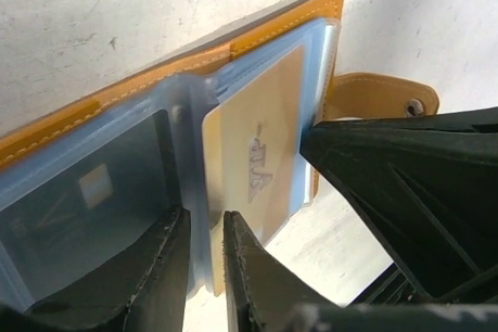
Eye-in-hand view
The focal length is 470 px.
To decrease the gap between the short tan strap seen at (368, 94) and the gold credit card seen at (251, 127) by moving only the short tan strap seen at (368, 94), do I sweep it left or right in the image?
Left.
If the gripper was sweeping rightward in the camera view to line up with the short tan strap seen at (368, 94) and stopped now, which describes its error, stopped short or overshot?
Stopped short.
